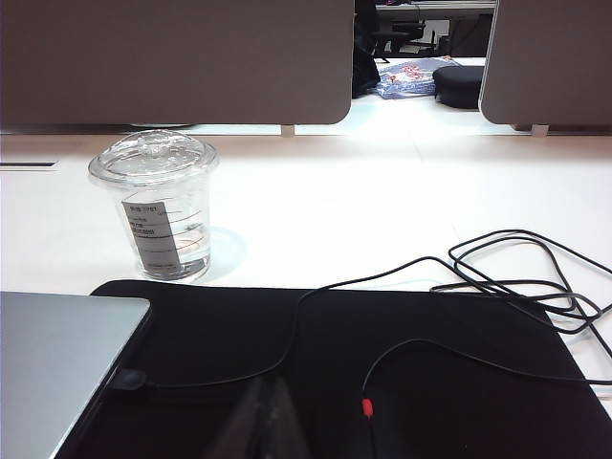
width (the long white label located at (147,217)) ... 0.031 meters
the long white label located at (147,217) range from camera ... 0.330 meters
